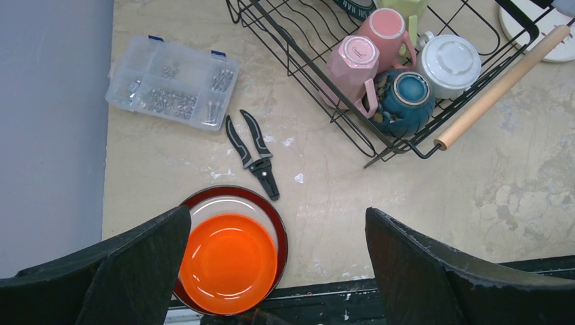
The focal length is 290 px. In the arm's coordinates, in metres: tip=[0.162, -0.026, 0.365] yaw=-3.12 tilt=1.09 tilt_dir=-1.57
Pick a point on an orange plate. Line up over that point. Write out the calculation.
Orange plate: at (227, 264)
Where the gripper would land: (278, 230)
Error right in the picture ≈ -0.081 m
Error up in the picture ≈ -0.053 m
Picture right, in the arm's axes = (cos(yaw), sin(yaw)) = (cos(-3.12), sin(-3.12)) = (-1.000, -0.022)
Picture up, in the arm's axes = (-sin(yaw), cos(yaw)) = (0.022, -1.000)
Move = error right × picture right + error up × picture up = -0.081 × (-1.000, -0.022) + (-0.053) × (0.022, -1.000) = (0.080, 0.055) m
Target = tip + move = (0.162, -0.026) + (0.080, 0.055) = (0.242, 0.029) m
Distance to move = √(0.080² + 0.055²) = 0.097 m
Already lined up (within 0.02 m)? 0.097 ≥ 0.02, so no
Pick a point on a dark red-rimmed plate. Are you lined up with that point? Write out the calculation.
Dark red-rimmed plate: at (279, 227)
Where the gripper would land: (278, 230)
Error right in the picture ≈ 0.002 m
Error up in the picture ≈ 0.005 m
Picture right, in the arm's axes = (cos(yaw), sin(yaw)) = (cos(-3.12), sin(-3.12)) = (-1.000, -0.022)
Picture up, in the arm's axes = (-sin(yaw), cos(yaw)) = (0.022, -1.000)
Move = error right × picture right + error up × picture up = 0.002 × (-1.000, -0.022) + 0.005 × (0.022, -1.000) = (-0.002, -0.005) m
Target = tip + move = (0.162, -0.026) + (-0.002, -0.005) = (0.160, -0.031) m
Distance to move = √((-0.002)² + (-0.005)²) = 0.005 m
Lined up (within 0.02 m)? 0.005 < 0.02, so yes
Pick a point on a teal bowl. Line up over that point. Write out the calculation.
Teal bowl: at (407, 95)
Where the gripper would land: (278, 230)
Error right in the picture ≈ 0.203 m
Error up in the picture ≈ 0.209 m
Picture right, in the arm's axes = (cos(yaw), sin(yaw)) = (cos(-3.12), sin(-3.12)) = (-1.000, -0.022)
Picture up, in the arm's axes = (-sin(yaw), cos(yaw)) = (0.022, -1.000)
Move = error right × picture right + error up × picture up = 0.203 × (-1.000, -0.022) + 0.209 × (0.022, -1.000) = (-0.198, -0.213) m
Target = tip + move = (0.162, -0.026) + (-0.198, -0.213) = (-0.036, -0.239) m
Distance to move = √((-0.198)² + (-0.213)²) = 0.291 m
Already lined up (within 0.02 m)? 0.291 ≥ 0.02, so no
